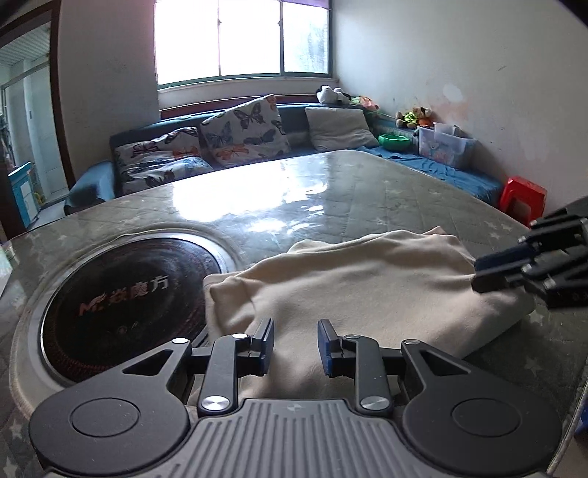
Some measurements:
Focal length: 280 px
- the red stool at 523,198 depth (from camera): 1.21 m
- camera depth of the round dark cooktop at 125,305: 0.24 m
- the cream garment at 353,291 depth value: 0.21 m
